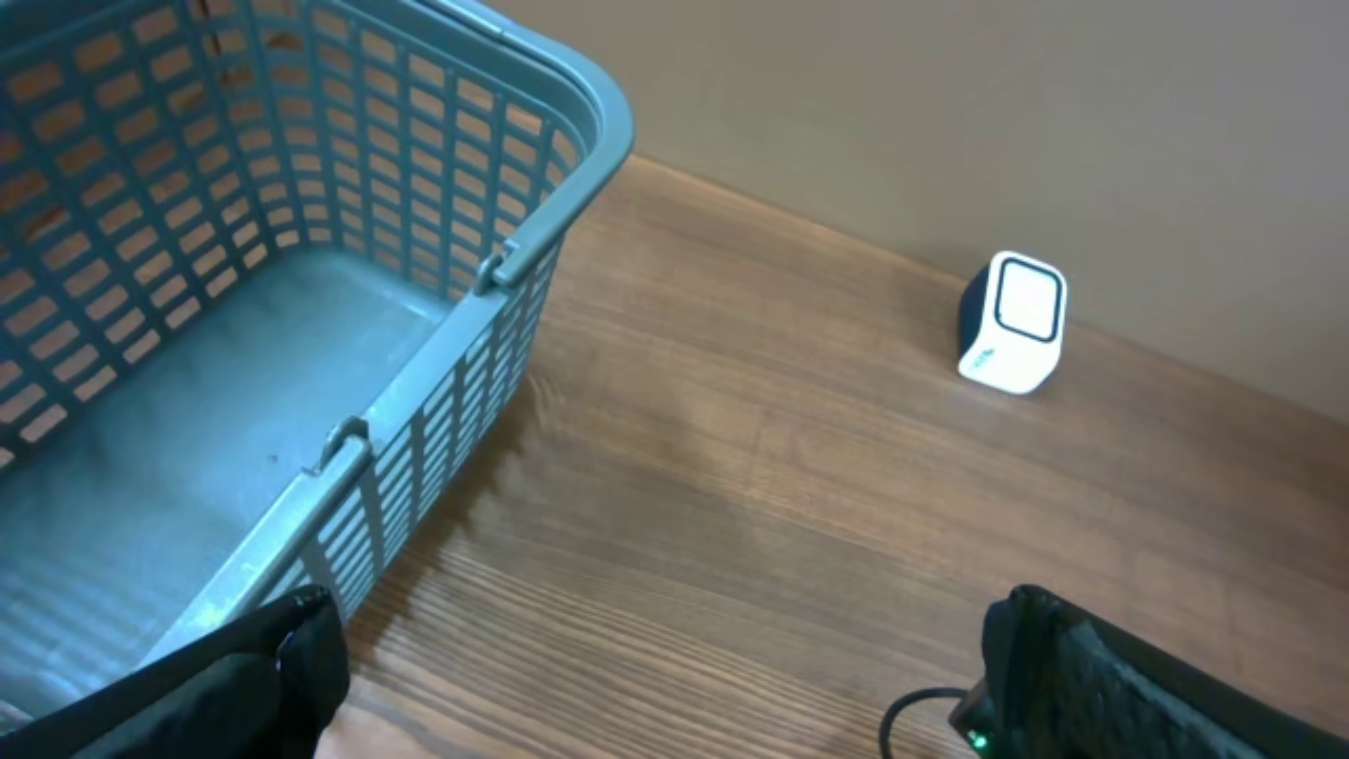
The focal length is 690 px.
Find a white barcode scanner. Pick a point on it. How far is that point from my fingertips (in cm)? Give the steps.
Where the fingertips would meet: pixel (671, 622), depth ≈ 9.5 cm
White barcode scanner: pixel (1014, 302), depth ≈ 70.1 cm
Ahead = object depth - fingertip depth = 70.1 - 9.5 = 60.6 cm
Right of the fingertips ≈ 34.8 cm
Down from the fingertips ≈ -11.4 cm
Total distance = √(ahead² + right² + down²) = √(60.6² + 34.8² + (-11.4)²) = 70.8 cm
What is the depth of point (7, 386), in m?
0.43
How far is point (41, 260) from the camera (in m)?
0.39
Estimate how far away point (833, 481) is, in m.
0.62
